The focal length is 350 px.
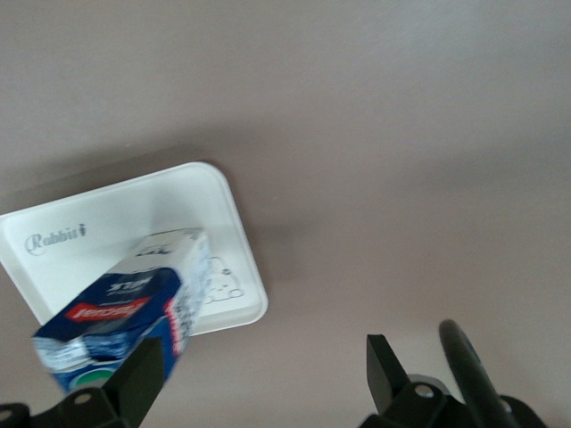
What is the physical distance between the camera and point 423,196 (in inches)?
15.26

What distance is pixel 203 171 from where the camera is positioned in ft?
1.240

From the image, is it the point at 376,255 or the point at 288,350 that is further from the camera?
the point at 288,350

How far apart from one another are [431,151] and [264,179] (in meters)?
0.183

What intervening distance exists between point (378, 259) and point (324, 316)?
0.105 metres

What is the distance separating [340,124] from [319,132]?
2.3cm

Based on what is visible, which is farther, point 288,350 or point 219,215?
point 288,350

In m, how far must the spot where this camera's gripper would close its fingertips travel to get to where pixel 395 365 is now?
0.066

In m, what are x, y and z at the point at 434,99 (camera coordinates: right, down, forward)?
(0.149, -0.118, 0.350)

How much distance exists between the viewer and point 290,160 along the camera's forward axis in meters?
0.377

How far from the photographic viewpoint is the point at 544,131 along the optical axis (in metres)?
0.358

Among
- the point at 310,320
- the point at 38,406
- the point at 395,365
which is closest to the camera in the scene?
the point at 395,365

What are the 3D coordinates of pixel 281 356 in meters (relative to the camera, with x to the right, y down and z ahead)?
(-0.009, 0.196, 0.479)

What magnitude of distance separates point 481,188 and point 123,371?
0.388m

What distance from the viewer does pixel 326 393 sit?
503 mm

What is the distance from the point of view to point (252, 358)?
0.483m

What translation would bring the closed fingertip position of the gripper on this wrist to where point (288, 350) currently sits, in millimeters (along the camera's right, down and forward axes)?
(12, 127, 312)

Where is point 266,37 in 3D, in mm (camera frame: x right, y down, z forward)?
(-21, -173, 333)

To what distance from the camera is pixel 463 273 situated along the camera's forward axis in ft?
1.387

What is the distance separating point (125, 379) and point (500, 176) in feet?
1.316

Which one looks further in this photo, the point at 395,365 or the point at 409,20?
the point at 409,20

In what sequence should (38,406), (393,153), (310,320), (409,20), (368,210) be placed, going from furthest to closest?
(38,406) → (310,320) → (368,210) → (393,153) → (409,20)

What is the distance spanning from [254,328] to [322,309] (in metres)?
0.095

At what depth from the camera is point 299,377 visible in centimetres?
49.3

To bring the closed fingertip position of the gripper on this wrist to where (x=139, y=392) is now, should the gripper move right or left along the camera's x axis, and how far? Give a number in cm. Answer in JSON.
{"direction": "left", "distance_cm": 4.3}

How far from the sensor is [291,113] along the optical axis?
1.177ft

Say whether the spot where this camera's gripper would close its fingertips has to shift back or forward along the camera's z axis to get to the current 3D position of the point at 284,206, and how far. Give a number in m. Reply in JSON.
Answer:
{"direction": "forward", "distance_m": 0.233}
